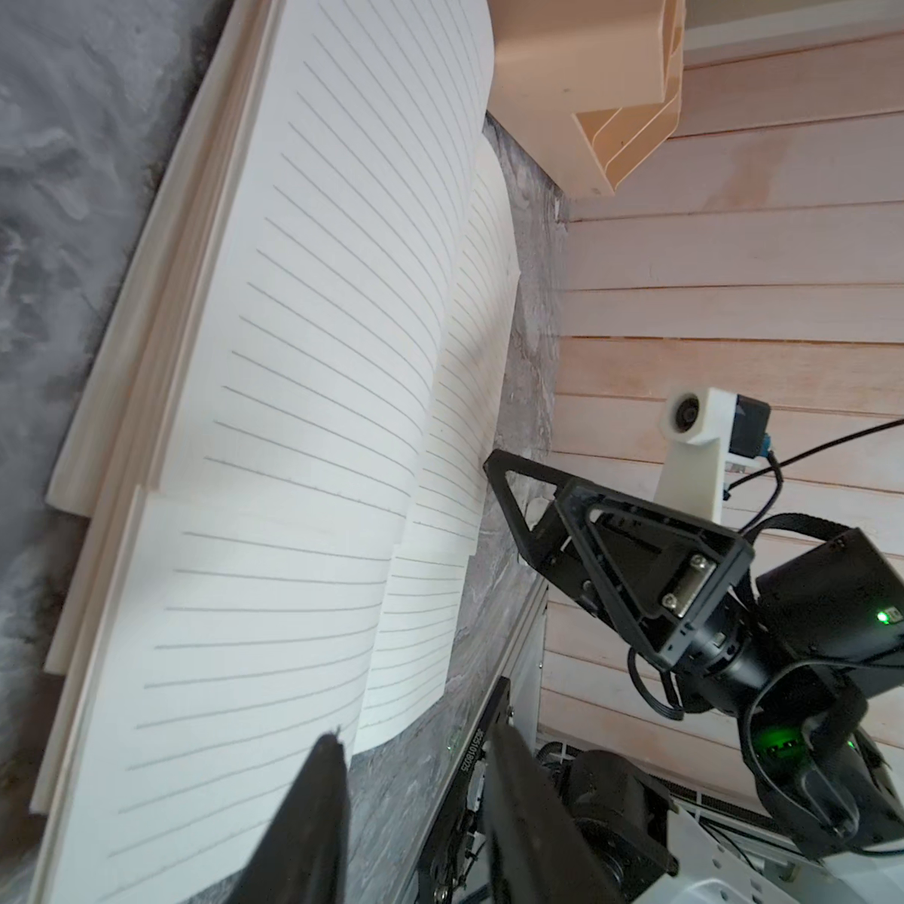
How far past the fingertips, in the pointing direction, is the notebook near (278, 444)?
6.9 cm.
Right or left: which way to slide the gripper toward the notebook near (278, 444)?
Left.
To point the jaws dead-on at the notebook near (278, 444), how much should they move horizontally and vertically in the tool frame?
4.0 cm left, 2.7 cm up.
